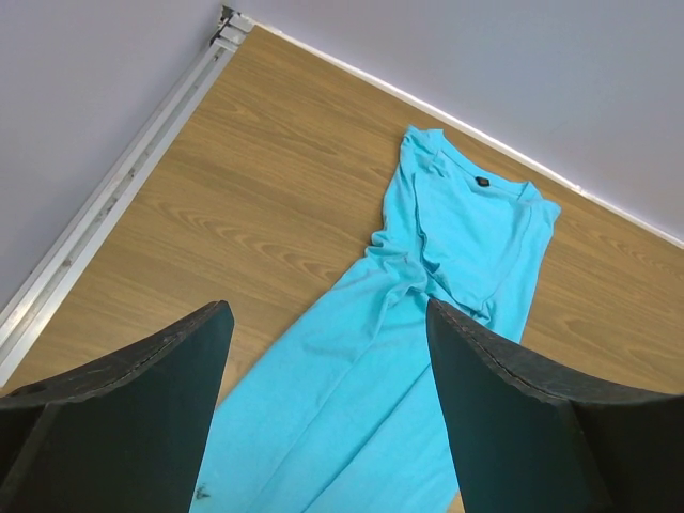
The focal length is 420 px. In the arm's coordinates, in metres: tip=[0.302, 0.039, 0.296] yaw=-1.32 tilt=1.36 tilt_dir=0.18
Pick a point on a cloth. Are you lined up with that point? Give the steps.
Cloth: pixel (331, 428)
Where the gripper would land if lowered vertically: (245, 407)
Error right in the image ≈ 0.086 m
Error up in the image ≈ -0.017 m
Image right, in the arm's axes = (cos(yaw), sin(yaw)) = (cos(-1.32), sin(-1.32)) = (0.248, -0.969)
Image up, in the arm's axes = (-sin(yaw), cos(yaw)) = (0.969, 0.248)
Move = error right × image right + error up × image up = 0.086 × (0.248, -0.969) + (-0.017) × (0.969, 0.248) = (0.005, -0.088) m
Goal = tip + move = (0.302, 0.039) + (0.005, -0.088) = (0.307, -0.049) m
Distance to move = √(0.005² + (-0.088)²) = 0.088 m
Lined up (within 0.02 m)? 0.088 ≥ 0.02, so no
